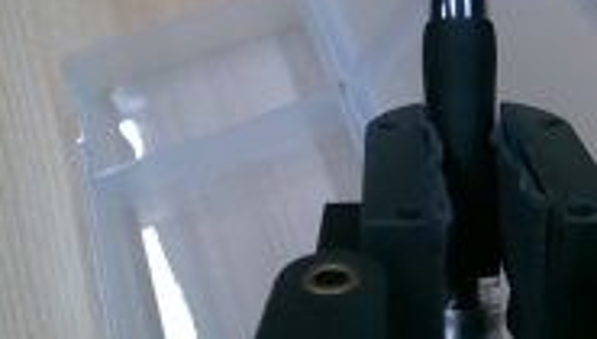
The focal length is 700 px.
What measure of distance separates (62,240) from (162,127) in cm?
4.1

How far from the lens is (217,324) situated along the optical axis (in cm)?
18.6

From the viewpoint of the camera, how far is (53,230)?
0.676 feet

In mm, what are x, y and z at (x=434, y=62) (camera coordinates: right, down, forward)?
(21, -16, 103)

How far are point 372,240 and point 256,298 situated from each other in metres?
0.117

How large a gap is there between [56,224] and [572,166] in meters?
0.160

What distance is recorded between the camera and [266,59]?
219 millimetres

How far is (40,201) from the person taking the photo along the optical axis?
0.691ft

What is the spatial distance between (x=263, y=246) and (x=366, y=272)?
4.87 inches

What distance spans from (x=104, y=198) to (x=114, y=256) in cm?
1.8

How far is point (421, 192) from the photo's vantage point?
0.080 metres

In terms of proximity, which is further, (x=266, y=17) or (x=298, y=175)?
(x=266, y=17)

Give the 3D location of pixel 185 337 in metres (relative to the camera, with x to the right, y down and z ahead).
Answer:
(-0.027, 0.042, 0.187)

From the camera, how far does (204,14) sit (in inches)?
8.87

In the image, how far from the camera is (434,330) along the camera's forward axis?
0.076 meters

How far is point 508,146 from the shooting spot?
0.300ft

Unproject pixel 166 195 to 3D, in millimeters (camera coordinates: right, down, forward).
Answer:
(-36, 7, 205)

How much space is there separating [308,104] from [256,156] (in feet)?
0.070

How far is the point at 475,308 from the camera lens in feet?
0.306
